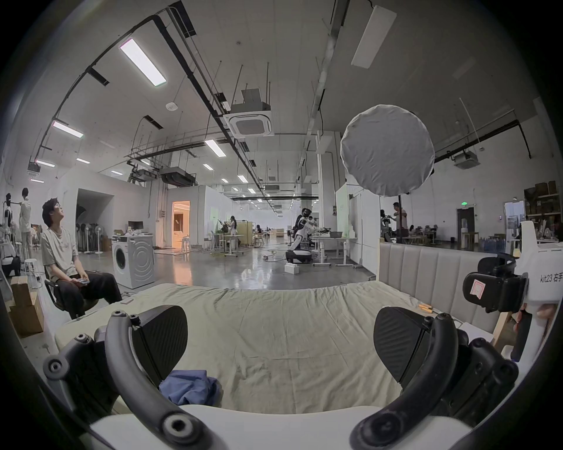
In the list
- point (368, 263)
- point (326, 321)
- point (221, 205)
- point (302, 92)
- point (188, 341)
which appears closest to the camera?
point (188, 341)

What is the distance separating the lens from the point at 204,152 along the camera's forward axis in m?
6.70

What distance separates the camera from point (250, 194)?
7.92 metres

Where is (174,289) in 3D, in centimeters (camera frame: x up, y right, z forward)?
(-51.3, -87.1, 111.1)

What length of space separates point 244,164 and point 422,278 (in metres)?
6.86

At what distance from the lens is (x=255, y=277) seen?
323.6cm

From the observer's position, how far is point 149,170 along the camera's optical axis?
572.1 centimetres

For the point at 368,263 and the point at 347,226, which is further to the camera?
the point at 347,226

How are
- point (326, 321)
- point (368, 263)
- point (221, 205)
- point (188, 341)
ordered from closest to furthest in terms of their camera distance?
1. point (188, 341)
2. point (326, 321)
3. point (368, 263)
4. point (221, 205)

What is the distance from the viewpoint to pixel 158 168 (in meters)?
5.89

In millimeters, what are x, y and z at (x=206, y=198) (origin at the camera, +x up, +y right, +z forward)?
(1223, -3312, 6854)

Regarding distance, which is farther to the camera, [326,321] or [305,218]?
[305,218]

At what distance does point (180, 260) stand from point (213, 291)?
4.38 metres

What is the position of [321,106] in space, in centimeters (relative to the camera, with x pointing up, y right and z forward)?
(400.6, 133.7, 455.9)

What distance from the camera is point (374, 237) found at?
2891mm

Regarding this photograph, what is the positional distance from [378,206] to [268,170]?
6577 millimetres

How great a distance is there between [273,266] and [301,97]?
17.341 ft

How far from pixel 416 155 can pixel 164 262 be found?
5.73 m

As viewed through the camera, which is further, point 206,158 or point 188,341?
point 206,158

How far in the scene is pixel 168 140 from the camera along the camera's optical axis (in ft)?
18.36

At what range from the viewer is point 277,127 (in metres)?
6.09

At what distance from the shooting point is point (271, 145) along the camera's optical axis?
7.28 m

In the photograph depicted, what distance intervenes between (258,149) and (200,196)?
3.55 meters
